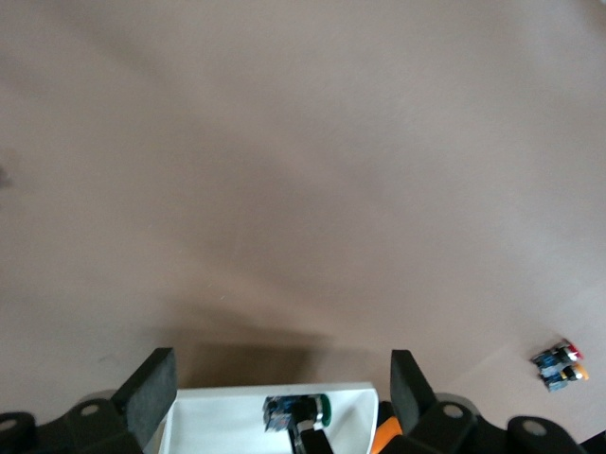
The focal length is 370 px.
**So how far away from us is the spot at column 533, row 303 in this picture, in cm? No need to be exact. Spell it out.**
sixty centimetres

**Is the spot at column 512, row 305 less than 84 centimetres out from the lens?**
yes

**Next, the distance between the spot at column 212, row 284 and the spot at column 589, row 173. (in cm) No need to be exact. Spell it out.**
forty-eight centimetres

